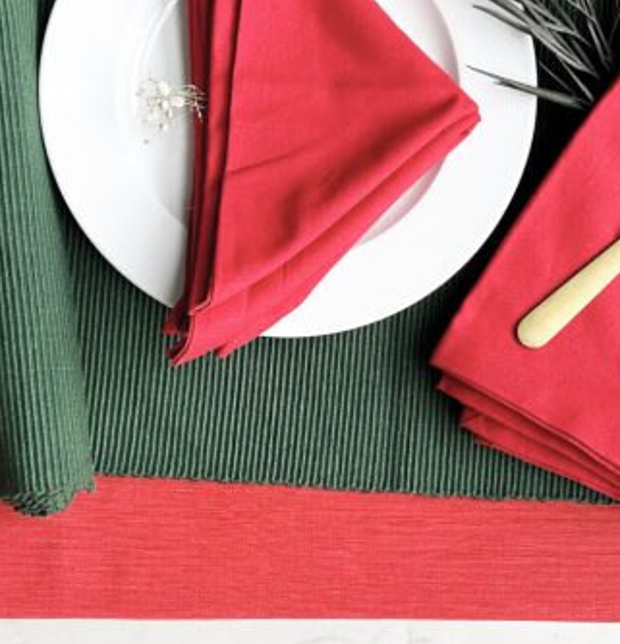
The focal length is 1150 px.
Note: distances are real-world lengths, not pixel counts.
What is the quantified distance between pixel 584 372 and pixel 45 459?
307 millimetres

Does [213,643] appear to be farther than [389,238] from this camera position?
Yes

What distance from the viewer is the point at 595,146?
65 cm

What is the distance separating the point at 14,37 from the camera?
2.10ft

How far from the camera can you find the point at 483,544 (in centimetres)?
72

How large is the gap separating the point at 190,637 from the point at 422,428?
70cm

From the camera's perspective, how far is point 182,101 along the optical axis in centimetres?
65

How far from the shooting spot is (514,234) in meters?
0.66

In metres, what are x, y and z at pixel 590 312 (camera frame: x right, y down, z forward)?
(0.16, -0.01, 0.66)

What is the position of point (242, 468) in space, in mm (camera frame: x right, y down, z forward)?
(-40, 88, 712)

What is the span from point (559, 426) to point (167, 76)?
304 mm

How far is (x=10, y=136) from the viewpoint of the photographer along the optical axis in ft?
2.09

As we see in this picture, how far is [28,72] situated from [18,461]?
0.22m

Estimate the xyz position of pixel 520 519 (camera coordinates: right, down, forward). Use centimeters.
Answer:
(13, 12, 72)

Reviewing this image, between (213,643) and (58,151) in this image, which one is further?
(213,643)

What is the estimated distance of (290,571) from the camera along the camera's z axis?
0.72 m

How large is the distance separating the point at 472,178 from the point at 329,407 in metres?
0.17

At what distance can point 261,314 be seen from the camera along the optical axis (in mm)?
638

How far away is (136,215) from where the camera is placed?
66cm

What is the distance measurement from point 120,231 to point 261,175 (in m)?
0.09

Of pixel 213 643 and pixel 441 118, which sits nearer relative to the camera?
pixel 441 118
